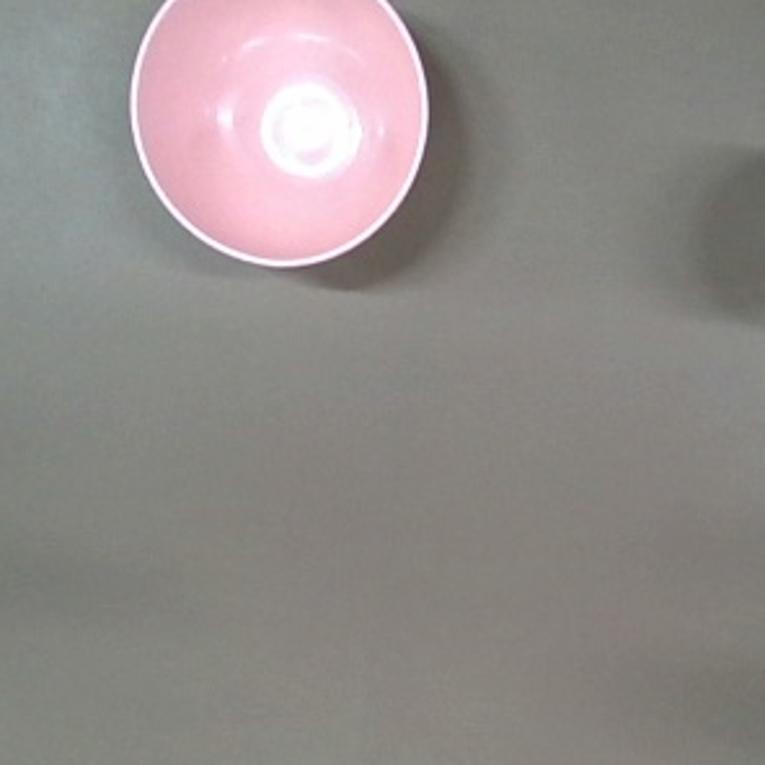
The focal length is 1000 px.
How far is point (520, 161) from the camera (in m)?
0.496
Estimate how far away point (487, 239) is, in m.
0.504
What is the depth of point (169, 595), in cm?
55.1
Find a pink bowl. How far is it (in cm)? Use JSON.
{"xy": [280, 107], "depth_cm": 49.6}
